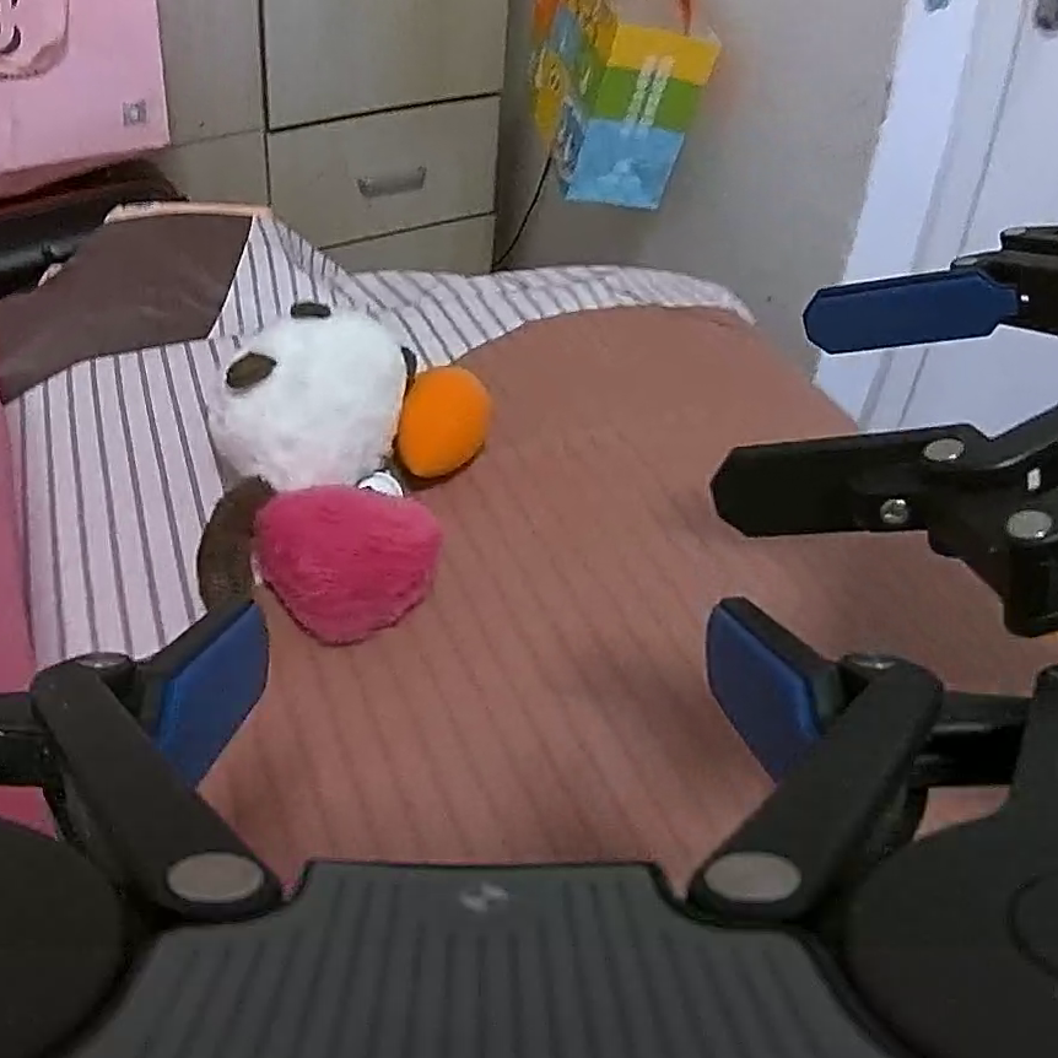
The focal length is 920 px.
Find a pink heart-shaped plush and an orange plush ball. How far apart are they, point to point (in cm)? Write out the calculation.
Pink heart-shaped plush: pixel (350, 561), depth ≈ 29.9 cm
Orange plush ball: pixel (451, 414), depth ≈ 36.9 cm
Difference in the image plane ≈ 5.7 cm
Depth difference = 36.9 − 29.9 = 7.0 cm
Straight-line distance = √(difference in the image plane² + depth difference²) = √(5.7² + 7.0²) = 9.0 cm
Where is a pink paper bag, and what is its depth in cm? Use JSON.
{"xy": [15, 59], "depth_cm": 78.0}
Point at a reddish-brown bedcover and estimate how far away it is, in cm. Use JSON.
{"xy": [590, 573], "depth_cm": 34.5}
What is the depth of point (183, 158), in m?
1.06
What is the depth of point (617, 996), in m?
0.05
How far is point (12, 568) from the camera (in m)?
0.29
